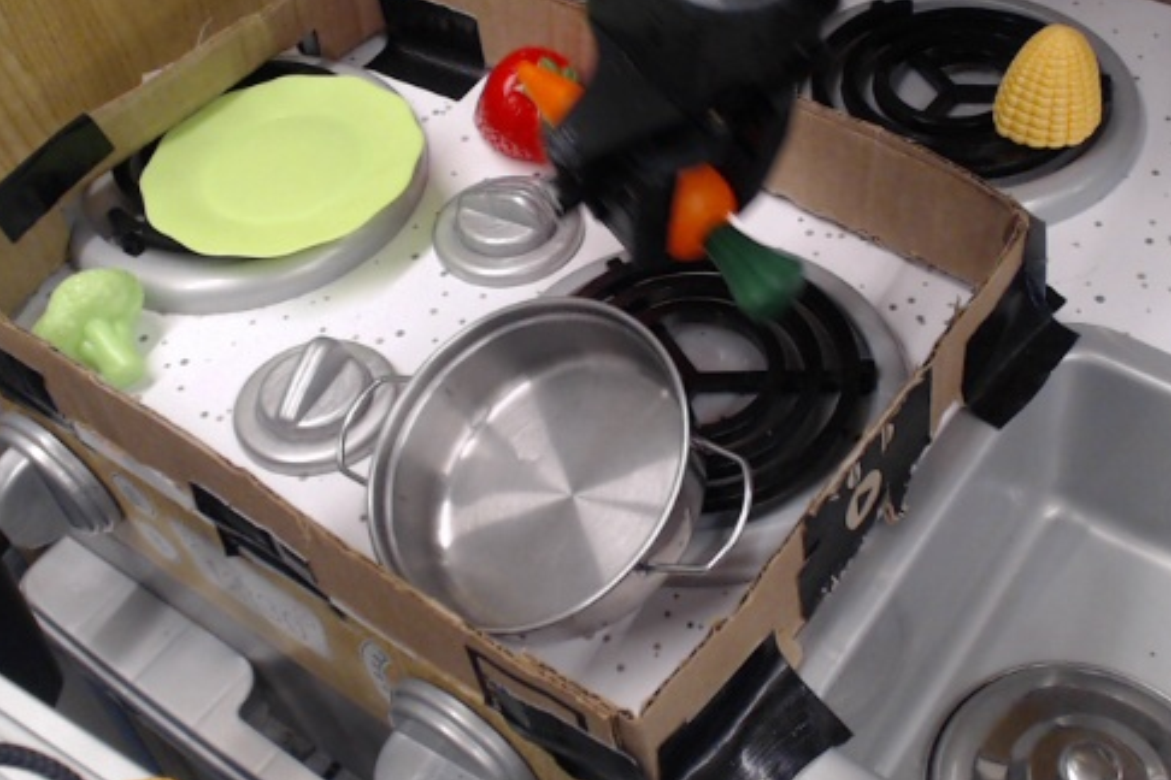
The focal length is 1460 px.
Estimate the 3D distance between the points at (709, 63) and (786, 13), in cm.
4.4
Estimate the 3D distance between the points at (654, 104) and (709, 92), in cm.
1.6
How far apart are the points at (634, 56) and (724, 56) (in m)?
0.027
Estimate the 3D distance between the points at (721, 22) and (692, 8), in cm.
1.2
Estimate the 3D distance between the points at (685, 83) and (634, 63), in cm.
2.0
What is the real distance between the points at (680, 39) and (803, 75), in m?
0.074
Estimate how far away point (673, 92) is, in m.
0.390
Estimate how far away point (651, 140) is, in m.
0.408
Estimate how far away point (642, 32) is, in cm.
38.9
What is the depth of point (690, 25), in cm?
36.7
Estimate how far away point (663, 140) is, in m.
0.413
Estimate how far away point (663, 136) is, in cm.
41.1
